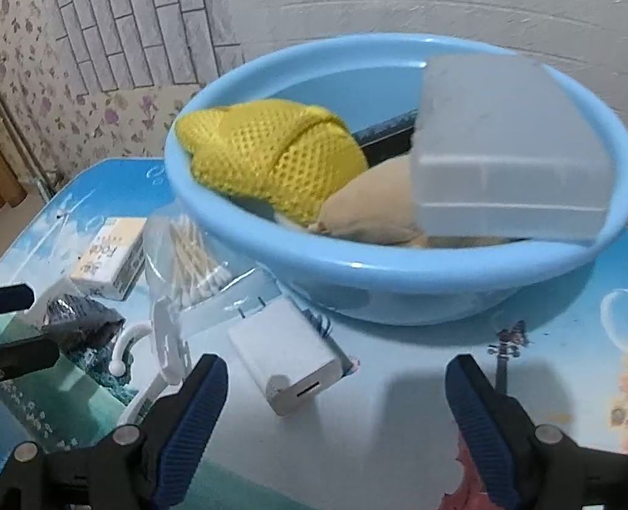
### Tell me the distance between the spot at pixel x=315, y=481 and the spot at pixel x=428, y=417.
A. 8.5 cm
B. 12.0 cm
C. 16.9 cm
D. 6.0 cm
D

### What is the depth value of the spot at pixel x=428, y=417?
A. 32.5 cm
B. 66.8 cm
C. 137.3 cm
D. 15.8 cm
D

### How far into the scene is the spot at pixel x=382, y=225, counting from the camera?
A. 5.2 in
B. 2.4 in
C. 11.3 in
A

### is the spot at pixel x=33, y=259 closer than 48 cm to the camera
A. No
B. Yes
B

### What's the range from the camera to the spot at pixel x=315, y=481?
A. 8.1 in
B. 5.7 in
B

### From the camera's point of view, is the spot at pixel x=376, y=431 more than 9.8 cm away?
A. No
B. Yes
B

